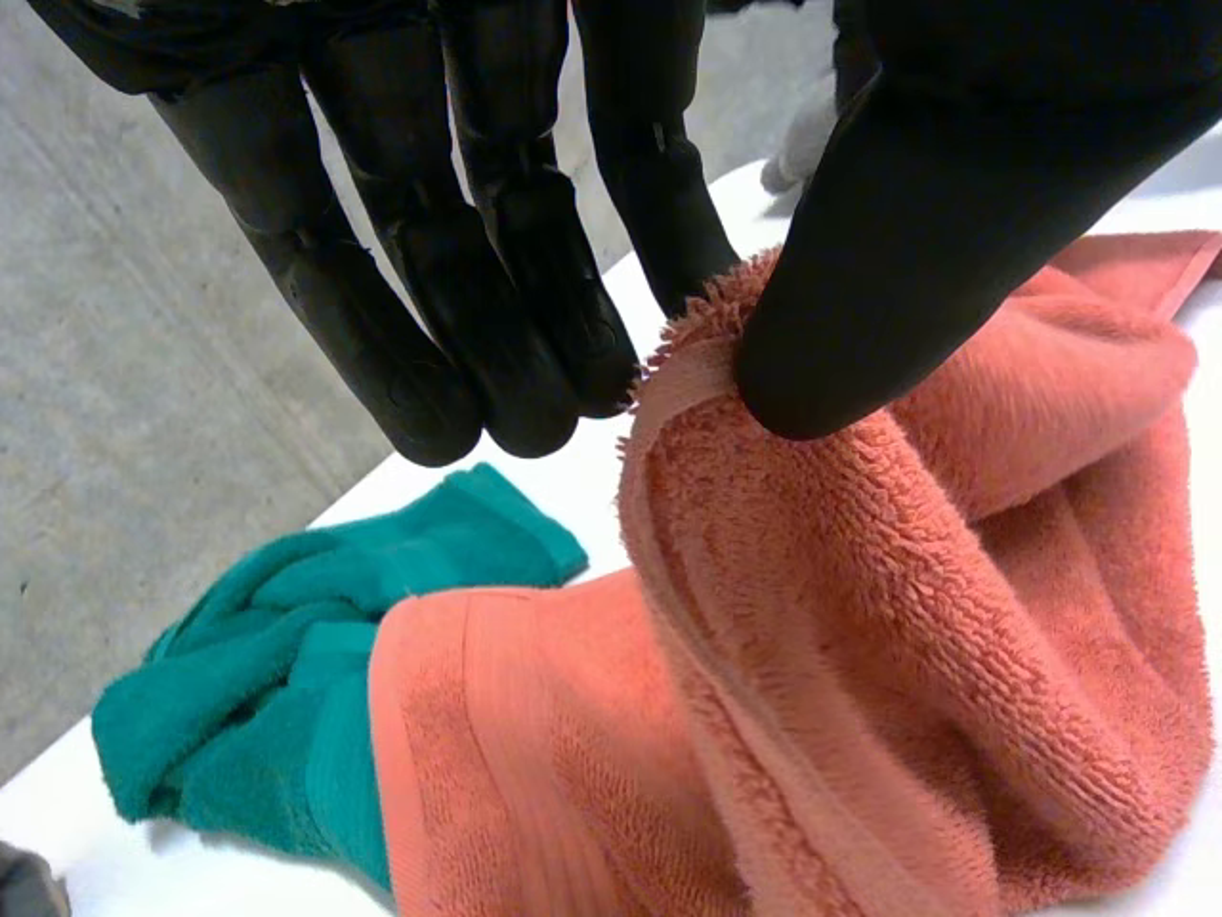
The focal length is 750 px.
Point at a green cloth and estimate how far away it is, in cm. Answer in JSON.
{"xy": [287, 677], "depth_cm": 37.3}
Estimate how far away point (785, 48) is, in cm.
103.6
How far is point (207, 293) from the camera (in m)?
0.58
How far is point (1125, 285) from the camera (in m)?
0.36
